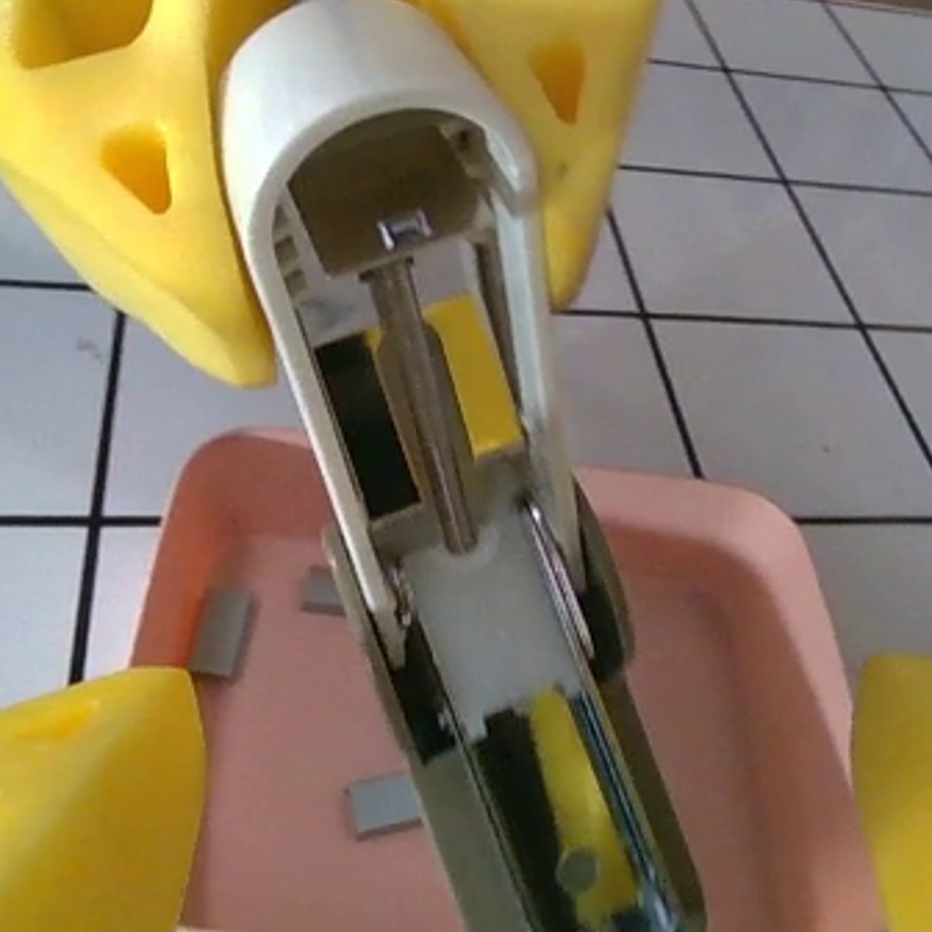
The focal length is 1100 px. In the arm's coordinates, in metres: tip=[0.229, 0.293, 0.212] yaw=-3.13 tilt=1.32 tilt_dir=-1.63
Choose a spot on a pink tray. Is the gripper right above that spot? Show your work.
Pink tray: pixel (736, 675)
Going straight down, the gripper lands at: (471, 817)
Error right in the image ≈ 0.119 m
Error up in the image ≈ 0.129 m
Image right, in the arm's axes = (cos(yaw), sin(yaw)) = (cos(-3.13), sin(-3.13)) = (-1.000, -0.012)
Image up, in the arm's axes = (-sin(yaw), cos(yaw)) = (0.012, -1.000)
Move = error right × image right + error up × image up = 0.119 × (-1.000, -0.012) + 0.129 × (0.012, -1.000) = (-0.117, -0.130) m
Target = tip + move = (0.229, 0.293) + (-0.117, -0.130) = (0.112, 0.163) m
Length of the move = √((-0.117)² + (-0.130)²) = 0.175 m
Lined up (within 0.02 m)? 0.175 ≥ 0.02, so no
